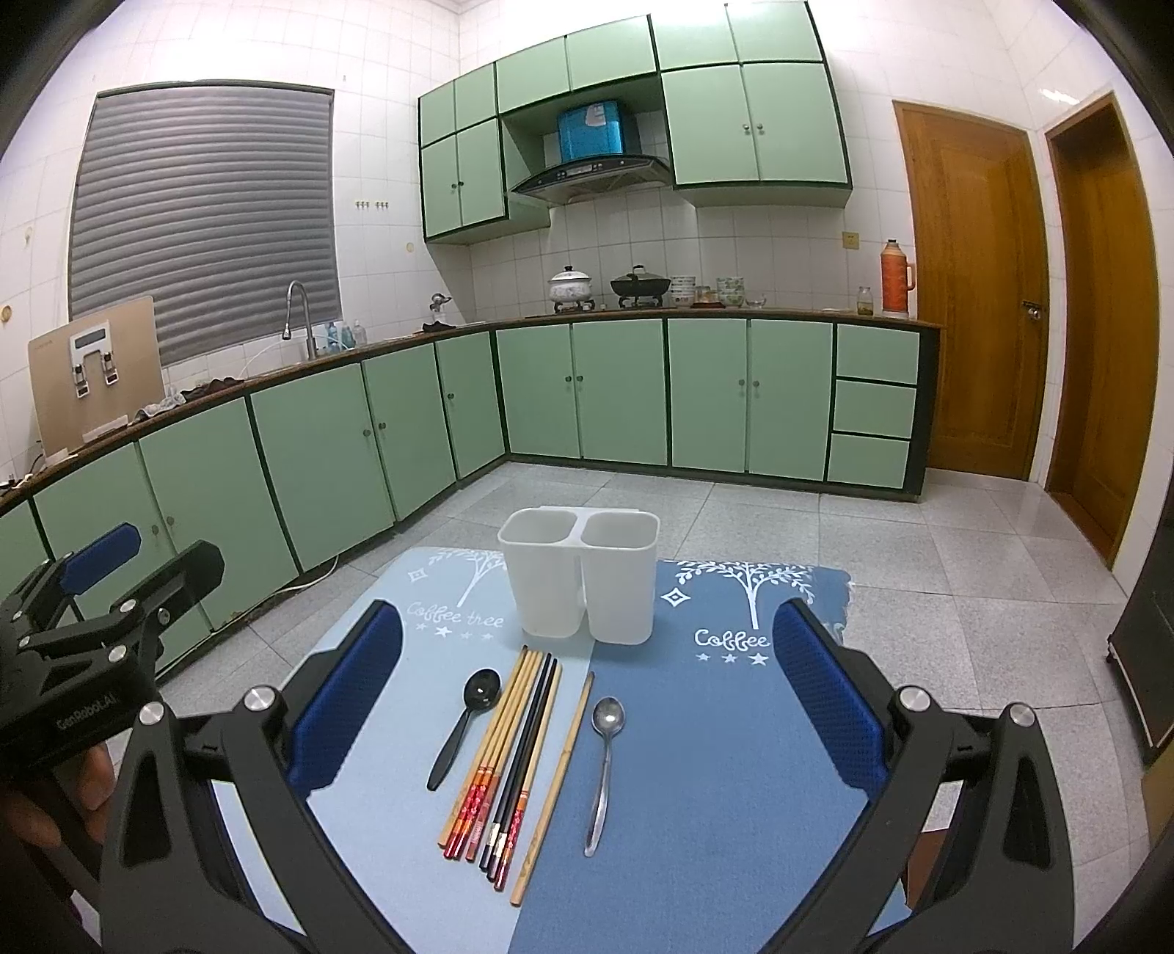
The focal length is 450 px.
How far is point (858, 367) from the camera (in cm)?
153.6
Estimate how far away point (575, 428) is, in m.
2.265
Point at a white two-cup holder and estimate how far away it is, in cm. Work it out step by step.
Location: (580, 580)
Endpoints: (506, 571), (657, 578)
Span in pixels = sqrt((657 - 506)^2 + (578 - 571)^2) = 151 px
Actual span ≈ 14.6 cm
Distance from the camera = focal length * actual span / span in pixels = 450 * 14.6 / 151 = 43.5 cm
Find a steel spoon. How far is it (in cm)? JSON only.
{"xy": [604, 771], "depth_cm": 30.1}
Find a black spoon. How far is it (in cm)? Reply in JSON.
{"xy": [464, 723], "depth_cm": 34.5}
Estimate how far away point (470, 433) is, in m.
2.203
